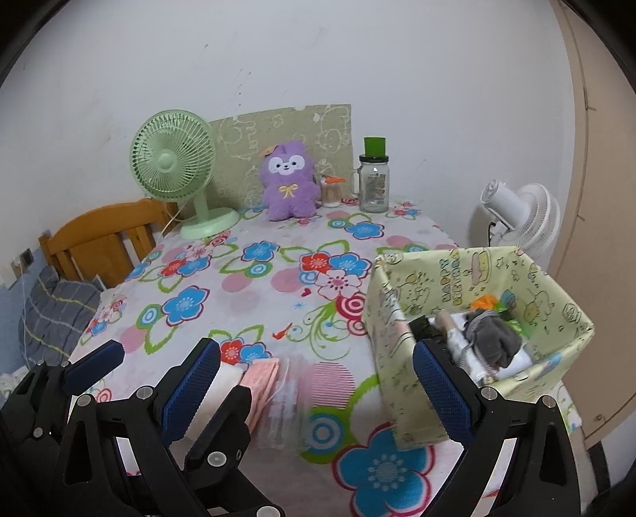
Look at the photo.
Query: Which sits closer to the camera, the green desk fan at x=174, y=170 or the yellow-green printed box at x=469, y=271, in this frame?
Result: The yellow-green printed box, I think.
Query: Which is the more faraway one, the pink cloth at x=262, y=377 or the grey sock at x=491, y=338?
Result: The more distant is the pink cloth.
Query: So how far away from us is the green lid at x=375, y=147 in this picture? In cm, please.
Result: 50.3 cm or so.
Query: quick q: the white fan at x=516, y=214 farther from cam than the packet at x=289, y=391? (Y/N)
Result: Y
Query: For the log: distance between the yellow-green printed box at x=469, y=271 and the grey sock at x=491, y=338? In cm, please.
Result: Somewhere around 9.6 cm.
